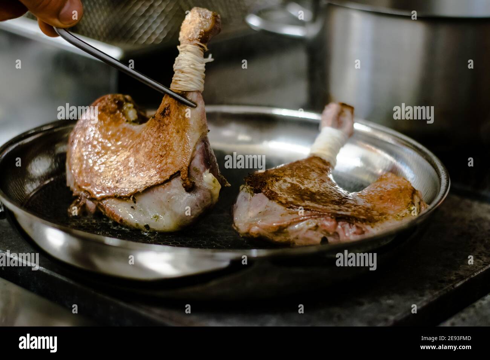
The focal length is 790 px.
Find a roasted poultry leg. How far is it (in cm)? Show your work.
Location: (151, 149)
Edges: (114, 219), (217, 16)
Span in pixels = √((217 - 114)² + (219 - 16)²) = 228 px
Physical span ≈ 16.2 cm
Distance from the camera = focal length × physical span / span in pixels = 790 × 16.2 / 228 = 56.1 cm
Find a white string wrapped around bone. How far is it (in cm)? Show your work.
Location: (190, 67)
Edges: (184, 90), (196, 42)
Span in pixels = √((196 - 184)² + (90 - 42)²) = 49 px
Physical span ≈ 3.6 cm
Distance from the camera = focal length × physical span / span in pixels = 790 × 3.6 / 49 = 58.0 cm
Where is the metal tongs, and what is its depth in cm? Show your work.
Location: (121, 65)
Edges: (54, 29), (194, 107)
Span in pixels = √((194 - 54)² + (107 - 29)²) = 160 px
Physical span ≈ 10.9 cm
Distance from the camera = focal length × physical span / span in pixels = 790 × 10.9 / 160 = 53.8 cm
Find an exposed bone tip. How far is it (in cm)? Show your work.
Location: (199, 26)
Edges: (179, 38), (218, 14)
Span in pixels = √((218 - 179)² + (38 - 14)²) = 46 px
Physical span ≈ 3.3 cm
Distance from the camera = focal length × physical span / span in pixels = 790 × 3.3 / 46 = 56.7 cm
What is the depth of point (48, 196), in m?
0.600
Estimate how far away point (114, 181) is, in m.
0.556
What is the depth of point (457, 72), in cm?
63.8
